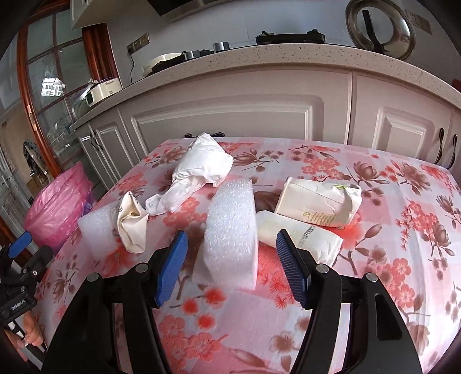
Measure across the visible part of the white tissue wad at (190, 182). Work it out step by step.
Physical size ~ 12.0 cm
Edge pixels: (168, 211), (220, 146)
Apparent size = sqrt((220 - 168)**2 + (211 - 146)**2) = 83 px
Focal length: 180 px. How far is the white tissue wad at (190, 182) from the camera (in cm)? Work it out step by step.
Distance = focal length * physical size / apparent size = 180 * 12.0 / 83 = 26.0 cm
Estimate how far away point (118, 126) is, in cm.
60.5
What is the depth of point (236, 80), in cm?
33.3
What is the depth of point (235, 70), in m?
0.32
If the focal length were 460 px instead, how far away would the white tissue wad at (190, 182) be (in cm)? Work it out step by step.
Distance = focal length * physical size / apparent size = 460 * 12.0 / 83 = 66.5 cm
